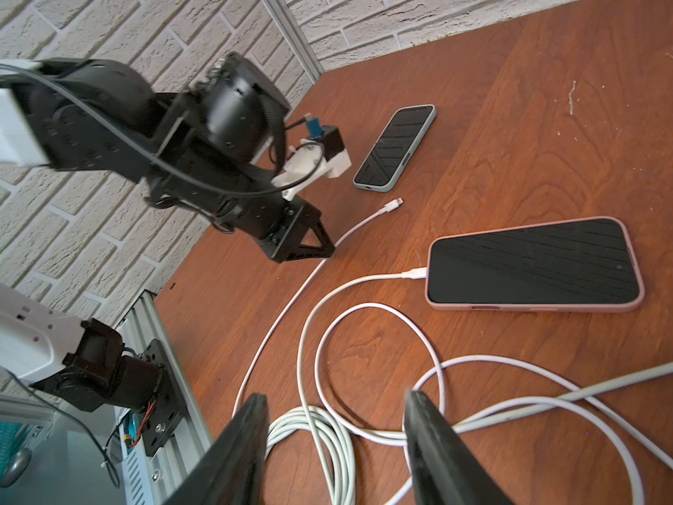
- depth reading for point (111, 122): 198 mm.
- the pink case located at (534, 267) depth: 239 mm.
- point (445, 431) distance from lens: 73 mm.
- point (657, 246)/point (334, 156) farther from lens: Point (334, 156).
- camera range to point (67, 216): 573 mm.
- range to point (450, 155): 363 mm.
